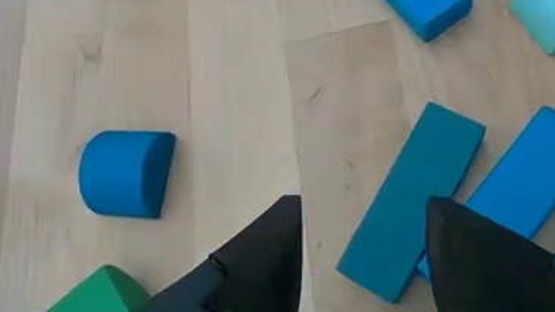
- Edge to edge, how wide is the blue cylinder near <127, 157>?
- 3.5 centimetres
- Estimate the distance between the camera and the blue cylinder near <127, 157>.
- 19.9 centimetres
